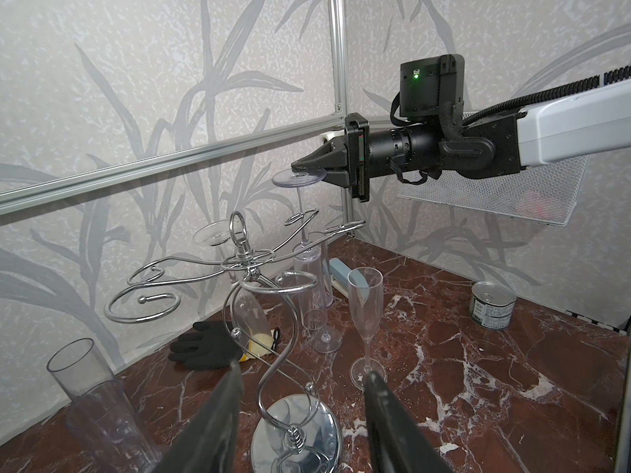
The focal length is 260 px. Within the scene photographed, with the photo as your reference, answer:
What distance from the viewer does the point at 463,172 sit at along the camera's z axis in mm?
324

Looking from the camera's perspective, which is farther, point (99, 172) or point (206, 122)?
point (206, 122)

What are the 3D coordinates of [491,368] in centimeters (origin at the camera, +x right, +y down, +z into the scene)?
(31.6, 22.3, 49.8)

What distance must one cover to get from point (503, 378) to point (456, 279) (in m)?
0.27

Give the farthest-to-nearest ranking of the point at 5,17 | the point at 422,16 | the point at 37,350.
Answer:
1. the point at 422,16
2. the point at 37,350
3. the point at 5,17

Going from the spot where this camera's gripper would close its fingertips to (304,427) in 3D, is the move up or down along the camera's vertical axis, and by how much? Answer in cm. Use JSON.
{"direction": "down", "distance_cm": 23.5}

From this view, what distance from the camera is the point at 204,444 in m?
0.06

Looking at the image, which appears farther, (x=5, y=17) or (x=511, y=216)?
(x=511, y=216)

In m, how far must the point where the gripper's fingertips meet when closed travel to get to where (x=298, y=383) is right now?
0.46

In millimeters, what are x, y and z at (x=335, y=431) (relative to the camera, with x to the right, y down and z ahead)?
(29, 285, 418)

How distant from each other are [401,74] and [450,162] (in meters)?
0.12

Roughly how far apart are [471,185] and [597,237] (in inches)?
9.81

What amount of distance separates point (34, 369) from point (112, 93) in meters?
0.54

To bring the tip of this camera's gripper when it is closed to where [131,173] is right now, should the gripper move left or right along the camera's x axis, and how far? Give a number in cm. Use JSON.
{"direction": "left", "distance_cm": 36.2}

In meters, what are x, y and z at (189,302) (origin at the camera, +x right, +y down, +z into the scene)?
(-0.342, 0.165, 0.696)

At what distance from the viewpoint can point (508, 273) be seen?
28.26 inches

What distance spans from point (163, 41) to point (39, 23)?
18.7 cm

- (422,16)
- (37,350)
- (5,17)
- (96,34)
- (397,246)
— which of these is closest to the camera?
(5,17)

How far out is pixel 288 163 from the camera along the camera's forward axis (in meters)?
0.81

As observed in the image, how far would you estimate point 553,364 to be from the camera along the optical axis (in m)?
0.49

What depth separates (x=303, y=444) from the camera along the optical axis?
400 millimetres

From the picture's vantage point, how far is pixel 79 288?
0.52 meters

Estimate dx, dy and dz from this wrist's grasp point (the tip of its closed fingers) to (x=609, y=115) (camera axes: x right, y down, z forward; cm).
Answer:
(26.2, -15.0, 15.1)

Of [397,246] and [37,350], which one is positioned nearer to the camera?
[37,350]

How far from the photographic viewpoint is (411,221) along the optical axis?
868 mm

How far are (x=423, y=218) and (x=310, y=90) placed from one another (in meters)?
0.50

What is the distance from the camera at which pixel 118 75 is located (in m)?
0.49
